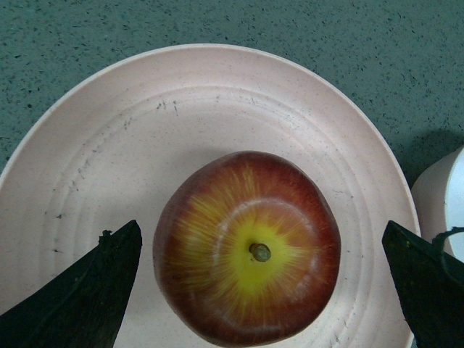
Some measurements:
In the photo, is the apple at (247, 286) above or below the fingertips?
below
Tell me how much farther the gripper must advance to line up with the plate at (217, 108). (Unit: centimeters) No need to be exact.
10
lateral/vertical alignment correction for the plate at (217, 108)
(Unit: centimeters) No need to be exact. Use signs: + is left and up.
(+2, +1)
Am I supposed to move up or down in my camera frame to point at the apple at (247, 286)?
down
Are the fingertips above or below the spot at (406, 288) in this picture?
above
